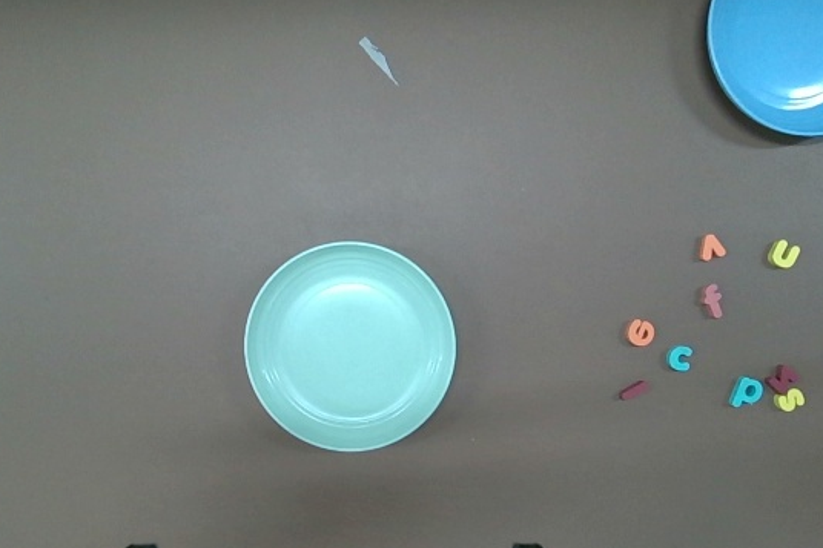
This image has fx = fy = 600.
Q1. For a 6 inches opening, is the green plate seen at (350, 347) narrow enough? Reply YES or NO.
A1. NO.

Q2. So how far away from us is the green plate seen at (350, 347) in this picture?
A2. I'd say 0.574 meters.

